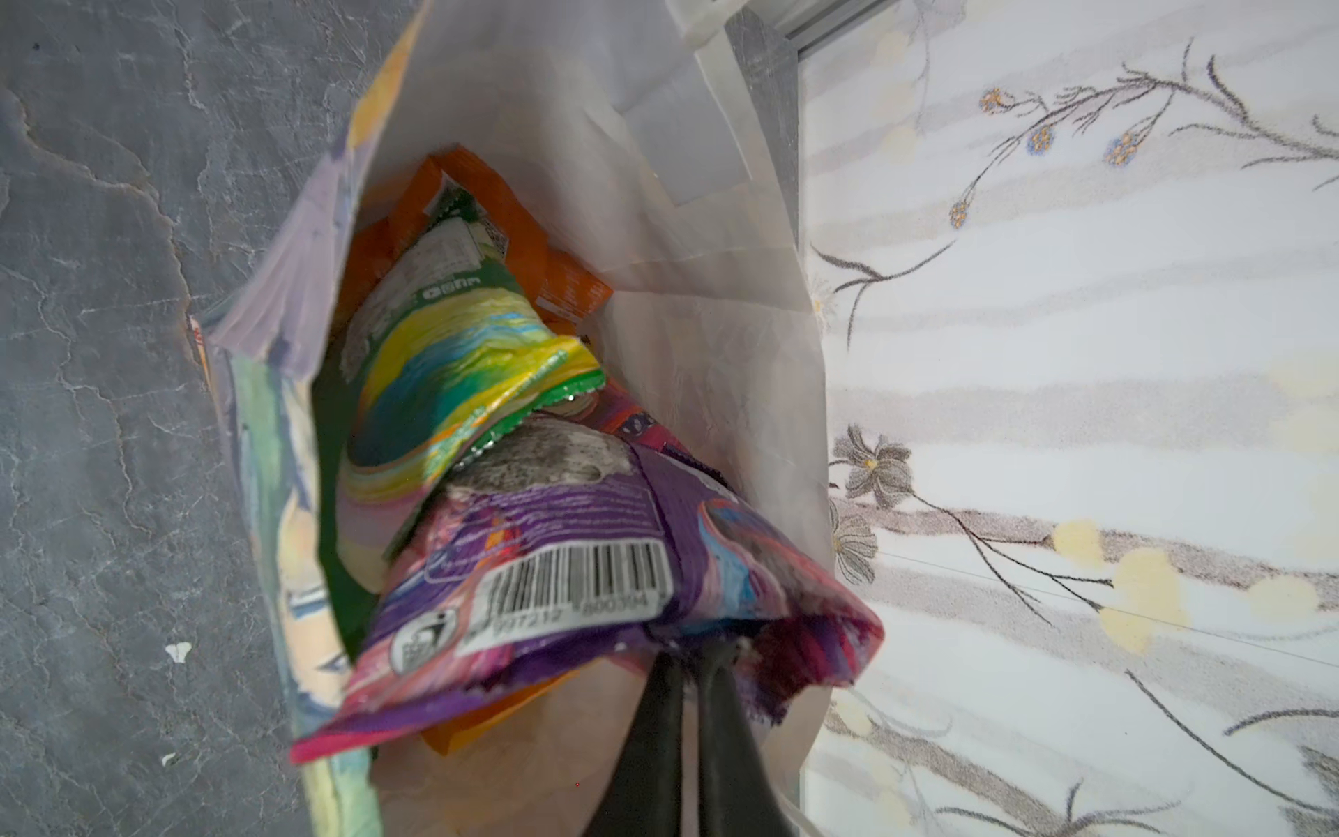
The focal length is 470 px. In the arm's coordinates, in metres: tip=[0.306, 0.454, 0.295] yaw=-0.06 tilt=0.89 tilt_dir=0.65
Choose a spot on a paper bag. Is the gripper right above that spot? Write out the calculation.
Paper bag: pixel (597, 97)
Where the gripper would land: (386, 512)
Gap right in the picture ≈ 0.009 m
Gap up in the picture ≈ 0.145 m
Picture right, in the arm's axes = (cos(yaw), sin(yaw)) = (cos(-0.06), sin(-0.06)) = (0.998, -0.060)
Picture up, in the arm's axes = (-sin(yaw), cos(yaw)) = (0.060, 0.998)
Move = gap right · picture right + gap up · picture up = 0.009 · (0.998, -0.060) + 0.145 · (0.060, 0.998) = (0.018, 0.144) m
Target = tip + move = (0.306, 0.454) + (0.018, 0.144) = (0.324, 0.598) m
Distance to move = √(0.018² + 0.144²) = 0.145 m
Lined up (within 0.02 m)? 0.145 ≥ 0.02, so no
